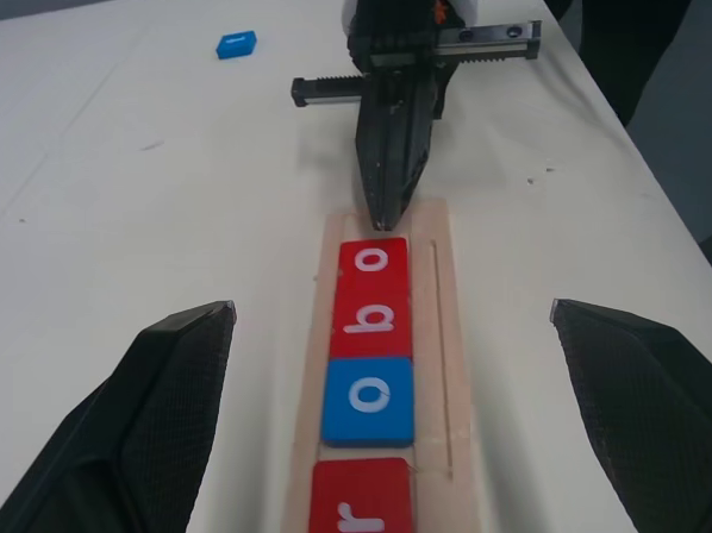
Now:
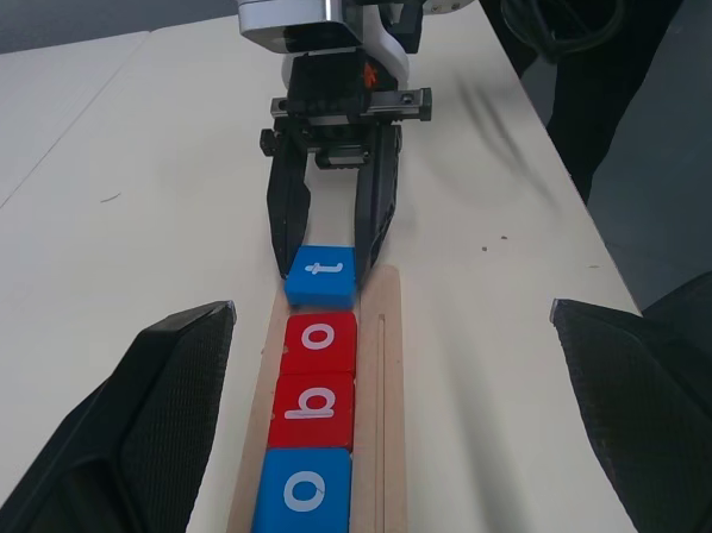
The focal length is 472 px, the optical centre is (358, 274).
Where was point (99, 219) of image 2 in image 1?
[139, 167]
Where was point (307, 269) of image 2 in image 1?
moved
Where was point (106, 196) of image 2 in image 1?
[144, 146]
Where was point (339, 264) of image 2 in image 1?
moved
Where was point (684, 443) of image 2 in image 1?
on the gripper
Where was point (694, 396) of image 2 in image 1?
on the gripper
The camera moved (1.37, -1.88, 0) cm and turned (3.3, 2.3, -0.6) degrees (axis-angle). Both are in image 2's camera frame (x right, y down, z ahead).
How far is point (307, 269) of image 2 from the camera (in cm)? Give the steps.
Match in image 1: it moved, so can't triangulate
Depth by eye ≈ 21.8 cm
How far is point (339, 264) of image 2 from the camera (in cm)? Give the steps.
Match in image 1: it moved, so can't triangulate
Depth by eye ≈ 21.8 cm
